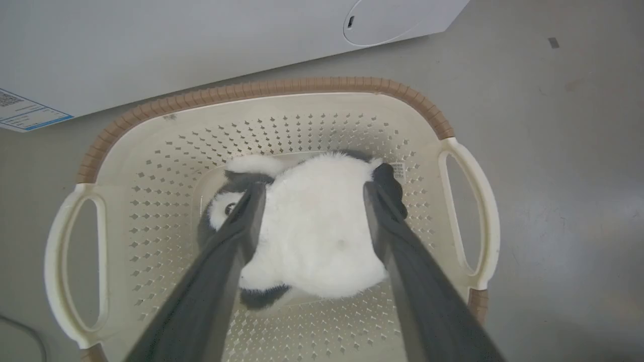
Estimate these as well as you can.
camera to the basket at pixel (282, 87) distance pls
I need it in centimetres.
21.0
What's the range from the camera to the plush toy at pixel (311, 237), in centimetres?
22.3
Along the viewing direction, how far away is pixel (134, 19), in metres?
0.216
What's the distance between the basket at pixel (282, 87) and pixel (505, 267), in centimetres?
38.1
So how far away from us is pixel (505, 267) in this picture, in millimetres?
337
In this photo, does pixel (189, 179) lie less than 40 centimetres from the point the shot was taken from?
yes
